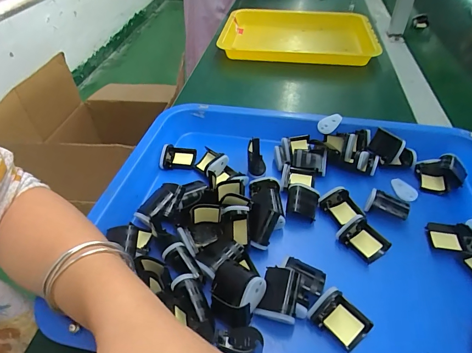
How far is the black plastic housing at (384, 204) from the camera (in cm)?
35.2
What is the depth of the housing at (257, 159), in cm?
40.6
